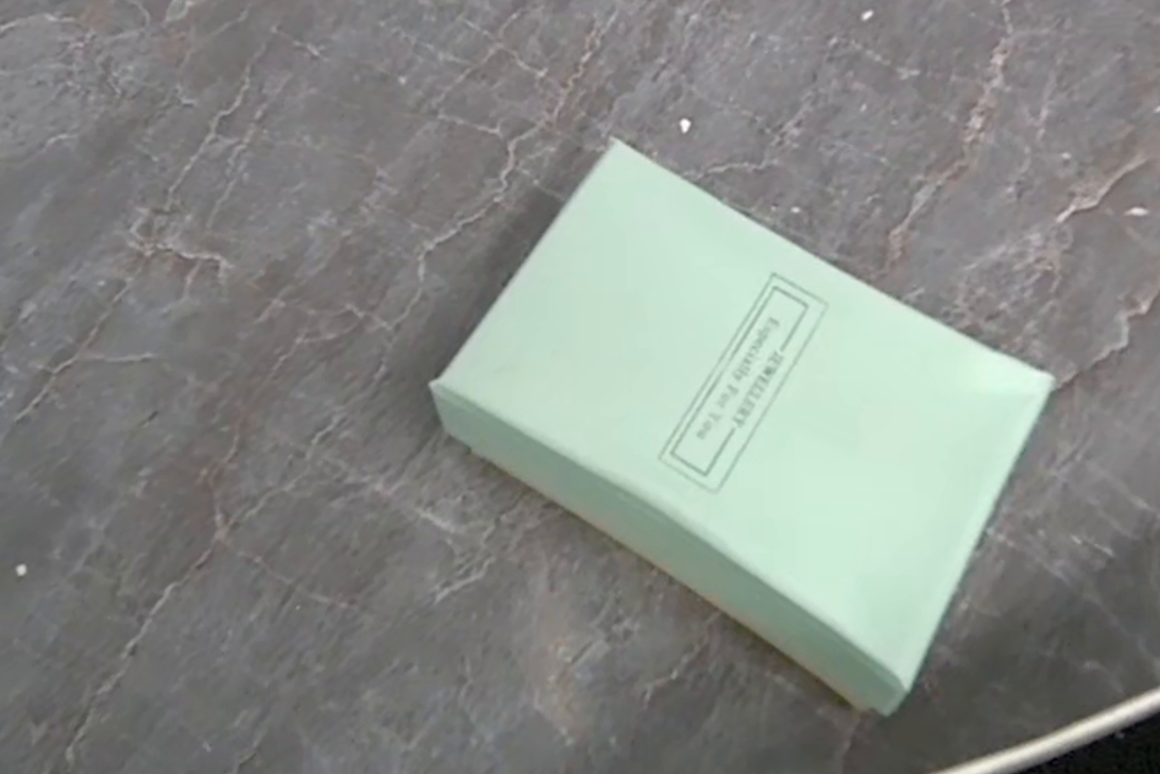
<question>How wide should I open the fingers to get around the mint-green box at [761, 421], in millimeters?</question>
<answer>50 millimeters.</answer>
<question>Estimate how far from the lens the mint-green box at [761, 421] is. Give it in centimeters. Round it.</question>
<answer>18 centimeters.</answer>
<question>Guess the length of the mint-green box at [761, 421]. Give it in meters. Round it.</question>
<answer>0.08 meters.</answer>
